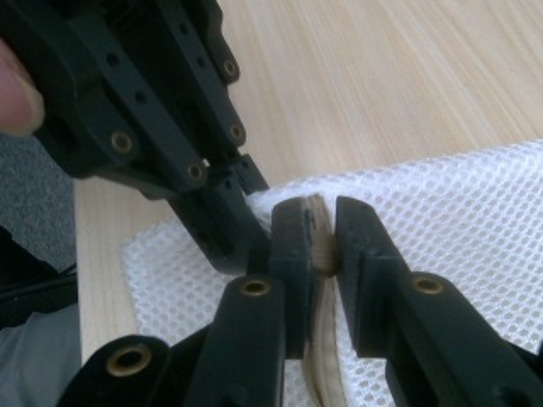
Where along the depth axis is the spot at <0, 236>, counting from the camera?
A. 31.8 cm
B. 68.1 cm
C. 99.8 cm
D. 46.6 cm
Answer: A. 31.8 cm
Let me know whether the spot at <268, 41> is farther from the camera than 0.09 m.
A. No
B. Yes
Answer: B. Yes
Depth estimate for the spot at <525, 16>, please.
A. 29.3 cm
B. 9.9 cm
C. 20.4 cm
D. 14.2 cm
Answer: C. 20.4 cm
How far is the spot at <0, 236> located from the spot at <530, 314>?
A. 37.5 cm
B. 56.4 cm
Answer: A. 37.5 cm
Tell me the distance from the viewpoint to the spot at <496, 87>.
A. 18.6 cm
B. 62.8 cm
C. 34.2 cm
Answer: A. 18.6 cm
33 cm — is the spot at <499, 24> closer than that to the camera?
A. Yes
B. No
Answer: A. Yes
